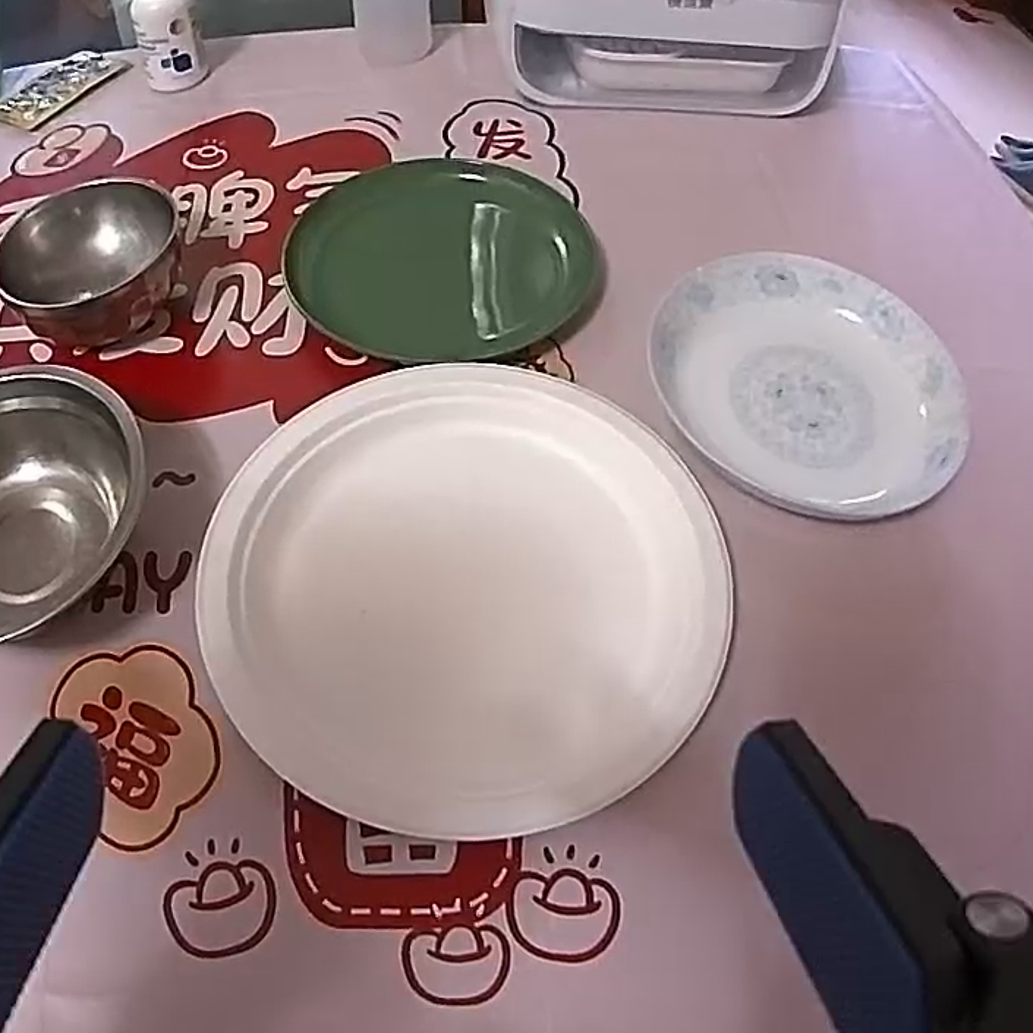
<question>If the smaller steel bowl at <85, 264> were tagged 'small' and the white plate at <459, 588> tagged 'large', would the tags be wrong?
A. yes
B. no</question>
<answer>B</answer>
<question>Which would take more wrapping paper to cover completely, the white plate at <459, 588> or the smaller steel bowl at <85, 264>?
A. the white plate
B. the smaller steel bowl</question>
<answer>A</answer>
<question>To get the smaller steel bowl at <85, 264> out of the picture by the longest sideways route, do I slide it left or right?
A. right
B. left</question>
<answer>A</answer>
